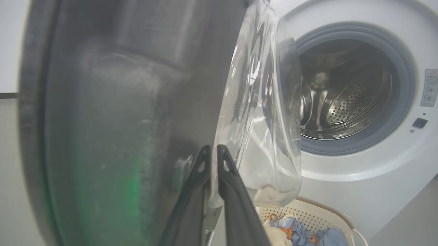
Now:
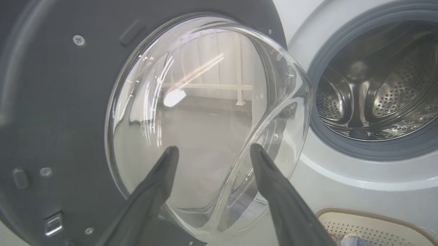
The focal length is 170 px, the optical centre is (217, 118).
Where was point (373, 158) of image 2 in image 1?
[314, 151]
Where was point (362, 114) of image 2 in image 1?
[318, 119]
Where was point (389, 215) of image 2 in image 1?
[321, 202]
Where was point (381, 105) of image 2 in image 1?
[334, 114]
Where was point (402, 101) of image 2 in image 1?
[351, 113]
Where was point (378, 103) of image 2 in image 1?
[332, 112]
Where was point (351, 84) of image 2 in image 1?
[312, 92]
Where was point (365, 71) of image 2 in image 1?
[326, 82]
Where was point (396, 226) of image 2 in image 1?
[325, 212]
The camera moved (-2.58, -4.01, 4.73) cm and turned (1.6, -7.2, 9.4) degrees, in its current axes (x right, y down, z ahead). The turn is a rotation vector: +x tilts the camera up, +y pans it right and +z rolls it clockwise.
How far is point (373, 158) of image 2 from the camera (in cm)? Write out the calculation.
Match in image 1: (314, 151)
Lens distortion: too large to triangulate
Estimated depth ~ 38.8 cm
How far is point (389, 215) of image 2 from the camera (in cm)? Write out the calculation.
Match in image 1: (321, 202)
Lens distortion: too large to triangulate
Estimated depth ~ 40.9 cm
